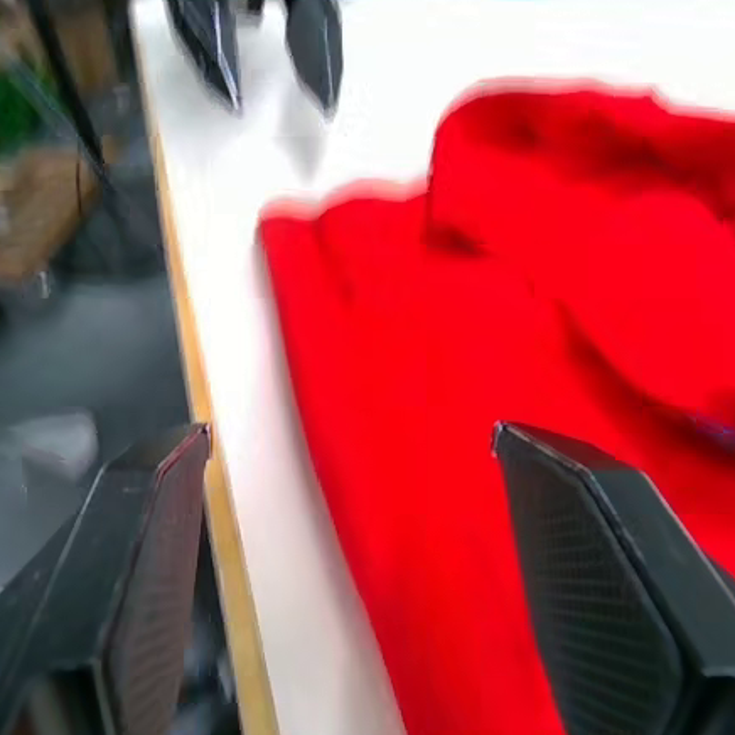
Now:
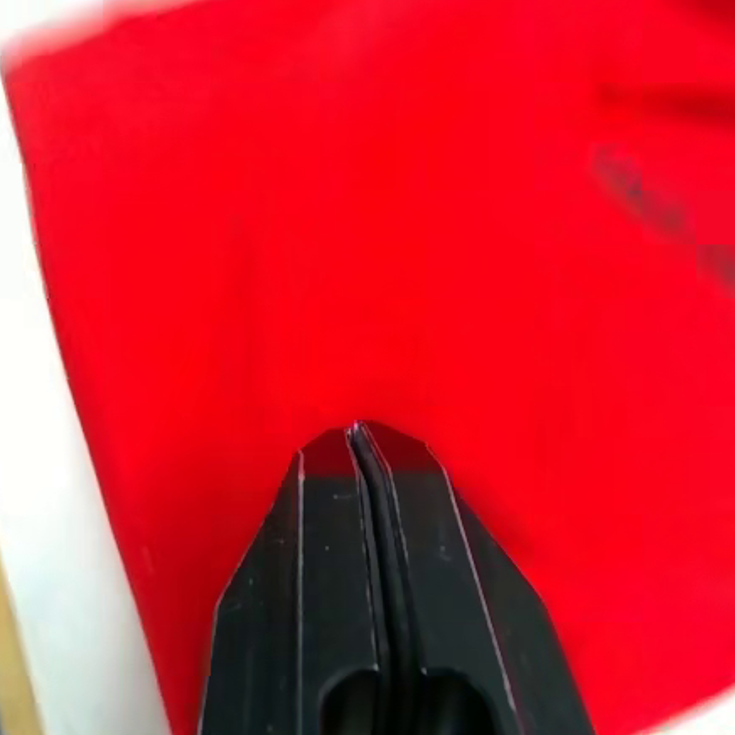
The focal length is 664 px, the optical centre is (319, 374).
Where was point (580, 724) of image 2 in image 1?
on the gripper
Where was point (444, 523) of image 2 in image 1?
on the gripper
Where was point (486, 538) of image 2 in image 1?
on the gripper
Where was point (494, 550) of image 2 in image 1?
on the gripper
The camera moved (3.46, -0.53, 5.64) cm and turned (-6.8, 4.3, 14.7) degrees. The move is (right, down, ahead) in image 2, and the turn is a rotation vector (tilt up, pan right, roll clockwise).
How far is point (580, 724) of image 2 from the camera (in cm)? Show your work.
Same point in image 1: it moves with the camera, so can't triangulate
Depth ≈ 5.4 cm
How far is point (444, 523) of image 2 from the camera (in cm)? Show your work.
Same point in image 1: it moves with the camera, so can't triangulate
Depth ≈ 6.8 cm
